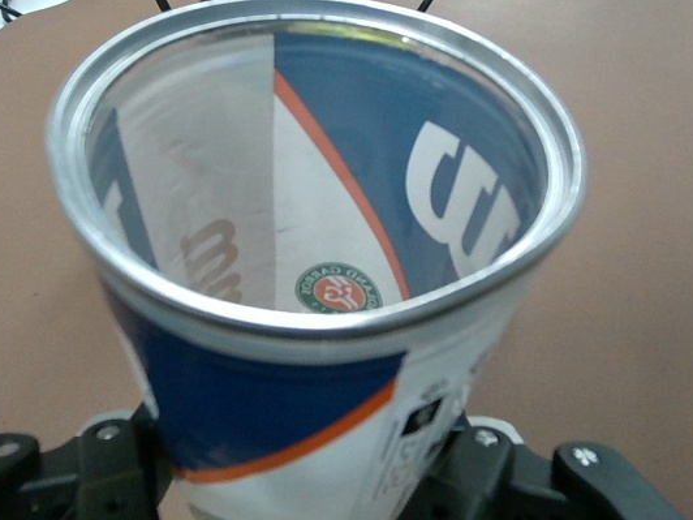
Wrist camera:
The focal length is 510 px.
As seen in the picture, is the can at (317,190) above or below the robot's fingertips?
In the picture, the can at (317,190) is above the robot's fingertips.
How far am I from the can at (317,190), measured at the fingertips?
I'd put it at 6.9cm.
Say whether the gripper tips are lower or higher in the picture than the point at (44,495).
The gripper tips are higher in the picture.
